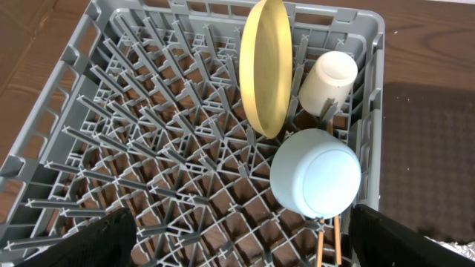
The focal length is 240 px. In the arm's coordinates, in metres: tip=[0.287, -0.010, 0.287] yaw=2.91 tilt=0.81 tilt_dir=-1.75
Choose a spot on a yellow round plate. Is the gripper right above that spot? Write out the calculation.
Yellow round plate: pixel (266, 43)
Where the gripper would land: (248, 221)
Offset right in the image ≈ 0.028 m
Offset up in the image ≈ 0.241 m
Image right, in the arm's axes = (cos(yaw), sin(yaw)) = (cos(2.91), sin(2.91)) = (-0.973, 0.230)
Image up, in the arm's axes = (-sin(yaw), cos(yaw)) = (-0.230, -0.973)
Move = offset right · image right + offset up · image up = 0.028 · (-0.973, 0.230) + 0.241 · (-0.230, -0.973) = (-0.083, -0.228) m
Target = tip + move = (0.287, -0.010) + (-0.083, -0.228) = (0.204, -0.238) m
Length of the move = √((-0.083)² + (-0.228)²) = 0.243 m
Lined up (within 0.02 m)? 0.243 ≥ 0.02, so no
